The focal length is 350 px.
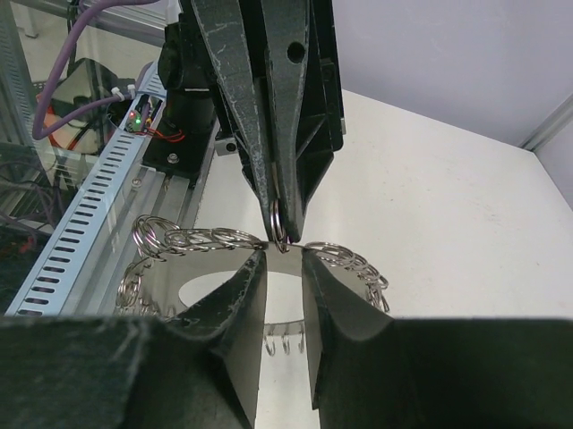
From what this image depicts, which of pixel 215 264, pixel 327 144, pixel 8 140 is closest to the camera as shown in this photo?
pixel 215 264

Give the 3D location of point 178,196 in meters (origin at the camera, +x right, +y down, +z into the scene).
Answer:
(-0.130, -0.025, 0.415)

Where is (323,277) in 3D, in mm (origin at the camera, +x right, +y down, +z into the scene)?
(11, 19, 110)

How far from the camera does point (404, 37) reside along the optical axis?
67.5 centimetres

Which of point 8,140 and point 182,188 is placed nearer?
point 182,188

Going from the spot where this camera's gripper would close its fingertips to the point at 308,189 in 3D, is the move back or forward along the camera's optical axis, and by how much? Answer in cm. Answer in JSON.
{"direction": "forward", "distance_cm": 2.5}

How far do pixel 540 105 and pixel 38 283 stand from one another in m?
0.966

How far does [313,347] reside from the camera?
9.3 centimetres

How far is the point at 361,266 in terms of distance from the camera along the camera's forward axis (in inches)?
6.06

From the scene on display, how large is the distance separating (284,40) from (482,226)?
0.522m

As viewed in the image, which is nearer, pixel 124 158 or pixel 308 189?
pixel 308 189

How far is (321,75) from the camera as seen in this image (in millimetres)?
177

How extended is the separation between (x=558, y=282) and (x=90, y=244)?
2.101 feet

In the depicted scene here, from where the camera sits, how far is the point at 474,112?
79.1 cm

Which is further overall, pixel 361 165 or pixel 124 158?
pixel 361 165

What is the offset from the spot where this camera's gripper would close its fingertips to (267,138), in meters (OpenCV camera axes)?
(-0.007, -0.051, 0.001)

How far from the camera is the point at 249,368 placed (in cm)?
8.5

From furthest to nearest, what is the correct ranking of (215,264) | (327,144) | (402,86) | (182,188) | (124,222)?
(402,86) → (182,188) → (124,222) → (327,144) → (215,264)

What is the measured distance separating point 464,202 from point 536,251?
0.136 m

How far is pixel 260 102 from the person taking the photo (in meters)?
0.154

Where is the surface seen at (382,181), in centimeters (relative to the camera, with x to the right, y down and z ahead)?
(15.0, -5.6, 55.0)

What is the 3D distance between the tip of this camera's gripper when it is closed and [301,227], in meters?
0.015

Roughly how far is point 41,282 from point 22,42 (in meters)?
0.679

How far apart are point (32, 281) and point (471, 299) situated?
0.490 m

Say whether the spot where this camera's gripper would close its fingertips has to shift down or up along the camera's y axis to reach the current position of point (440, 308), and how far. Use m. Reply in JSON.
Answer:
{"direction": "down", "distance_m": 0.095}

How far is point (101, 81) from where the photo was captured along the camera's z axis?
700 mm

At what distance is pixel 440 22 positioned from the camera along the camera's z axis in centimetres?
65.3
